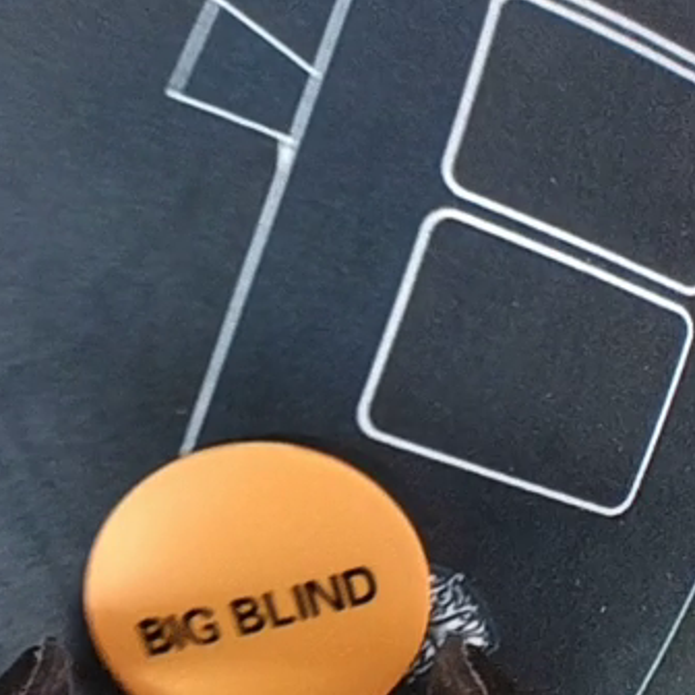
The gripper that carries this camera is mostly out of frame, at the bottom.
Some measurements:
What advance is still needed to bring the fingertips level with the orange disc?

Approximately 0.3 inches.

Horizontal and vertical move so the jaws point at the orange disc?

0.0 inches right and 0.6 inches up to line up with the orange disc.

